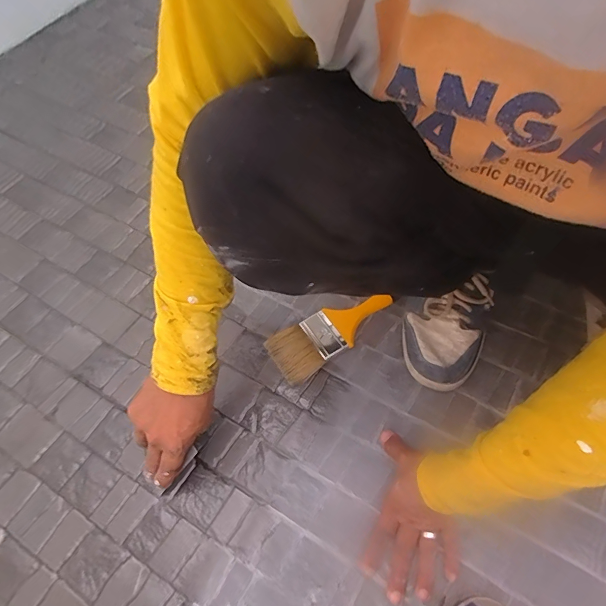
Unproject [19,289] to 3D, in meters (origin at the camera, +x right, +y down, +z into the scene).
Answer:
(-0.459, -0.017, 0.705)

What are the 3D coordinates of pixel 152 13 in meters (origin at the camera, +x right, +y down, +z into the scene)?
(-0.394, -0.771, 1.197)

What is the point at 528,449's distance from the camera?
28.0cm

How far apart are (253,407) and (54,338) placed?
1.110ft

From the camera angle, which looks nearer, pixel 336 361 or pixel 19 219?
pixel 336 361

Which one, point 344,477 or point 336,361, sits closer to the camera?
point 344,477

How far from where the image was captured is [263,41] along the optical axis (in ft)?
0.837

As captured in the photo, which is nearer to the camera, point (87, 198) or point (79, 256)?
point (79, 256)

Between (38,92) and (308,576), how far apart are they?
3.787ft

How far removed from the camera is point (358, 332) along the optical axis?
575mm

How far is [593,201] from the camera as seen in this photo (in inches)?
8.23

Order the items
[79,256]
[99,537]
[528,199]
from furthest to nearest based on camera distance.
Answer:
[79,256]
[99,537]
[528,199]

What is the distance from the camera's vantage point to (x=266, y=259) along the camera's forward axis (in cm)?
25.7

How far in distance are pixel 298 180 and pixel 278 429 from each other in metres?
0.367

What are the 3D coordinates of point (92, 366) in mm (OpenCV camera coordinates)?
(-301, 96, 605)

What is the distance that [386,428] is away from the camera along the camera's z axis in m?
0.495

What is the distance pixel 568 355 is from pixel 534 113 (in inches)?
17.62

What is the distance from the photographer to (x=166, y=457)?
43.7 cm

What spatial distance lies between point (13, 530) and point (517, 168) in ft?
2.147

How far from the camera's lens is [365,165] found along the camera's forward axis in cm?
24.8

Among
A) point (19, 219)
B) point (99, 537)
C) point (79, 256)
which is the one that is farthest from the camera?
point (19, 219)

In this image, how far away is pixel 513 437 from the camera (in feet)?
0.966

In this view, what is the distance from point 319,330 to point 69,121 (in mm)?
773
